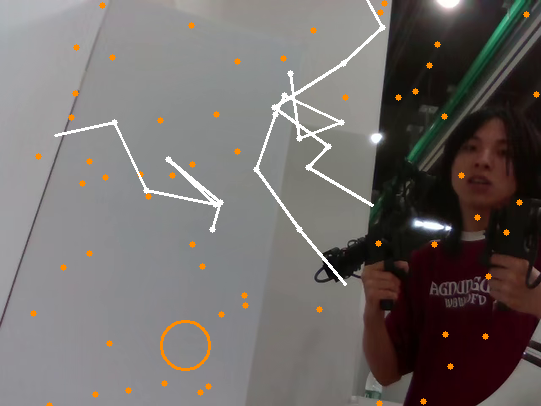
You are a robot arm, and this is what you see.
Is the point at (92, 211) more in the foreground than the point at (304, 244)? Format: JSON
{"result": true}
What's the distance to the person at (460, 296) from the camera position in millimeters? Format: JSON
{"result_mm": 1033}
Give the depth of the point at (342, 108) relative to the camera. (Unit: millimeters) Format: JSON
{"result_mm": 2303}
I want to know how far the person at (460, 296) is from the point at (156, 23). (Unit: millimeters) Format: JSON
{"result_mm": 799}
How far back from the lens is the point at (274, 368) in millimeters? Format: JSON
{"result_mm": 1939}
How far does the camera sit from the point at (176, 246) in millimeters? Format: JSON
{"result_mm": 869}
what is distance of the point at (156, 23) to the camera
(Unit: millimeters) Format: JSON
{"result_mm": 996}
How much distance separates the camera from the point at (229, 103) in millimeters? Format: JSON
{"result_mm": 970}
